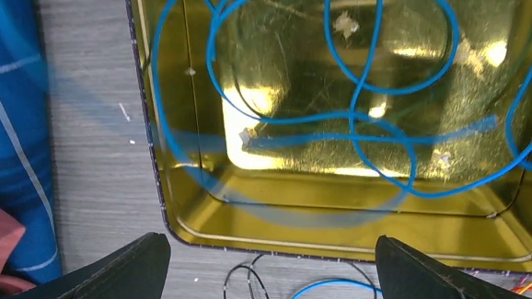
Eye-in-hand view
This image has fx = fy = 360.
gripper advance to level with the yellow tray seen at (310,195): 5 cm
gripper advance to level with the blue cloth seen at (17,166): 6 cm
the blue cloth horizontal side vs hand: left
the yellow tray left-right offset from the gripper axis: right by 2 cm
